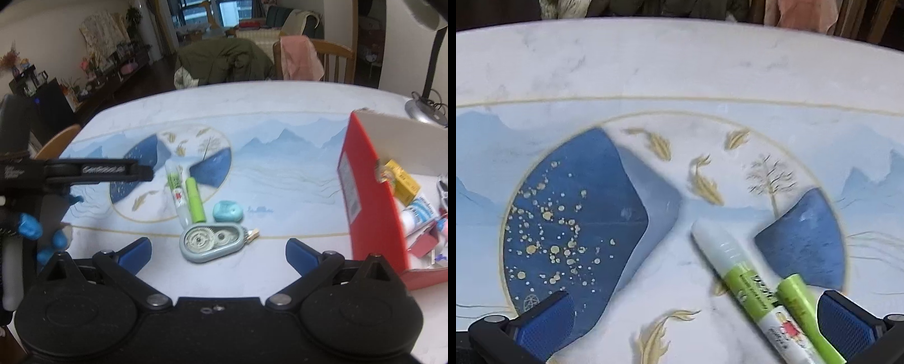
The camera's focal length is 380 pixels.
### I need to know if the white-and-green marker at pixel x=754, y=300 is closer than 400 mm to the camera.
Yes.

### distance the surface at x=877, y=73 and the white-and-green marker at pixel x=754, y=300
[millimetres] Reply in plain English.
The white-and-green marker at pixel x=754, y=300 lies at a distance from the surface at x=877, y=73 of about 403 mm.

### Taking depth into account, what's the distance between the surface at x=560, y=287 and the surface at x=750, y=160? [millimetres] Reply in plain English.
The estimated distance from the surface at x=750, y=160 to the surface at x=560, y=287 is 183 mm.

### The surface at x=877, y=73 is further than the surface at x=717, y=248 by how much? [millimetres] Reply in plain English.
The surface at x=877, y=73 is farther from the camera than the surface at x=717, y=248 by 222 mm.

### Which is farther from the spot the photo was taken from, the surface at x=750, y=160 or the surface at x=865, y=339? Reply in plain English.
Of the surface at x=750, y=160 and the surface at x=865, y=339, the one sitting further away is the surface at x=750, y=160.

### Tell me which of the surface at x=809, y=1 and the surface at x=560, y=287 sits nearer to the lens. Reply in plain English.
Weighing the surface at x=809, y=1 against the surface at x=560, y=287 for camera distance, the nearer is the surface at x=560, y=287.

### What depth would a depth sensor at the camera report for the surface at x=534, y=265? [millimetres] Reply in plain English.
The z-distance from the camera to the surface at x=534, y=265 is 234 mm.

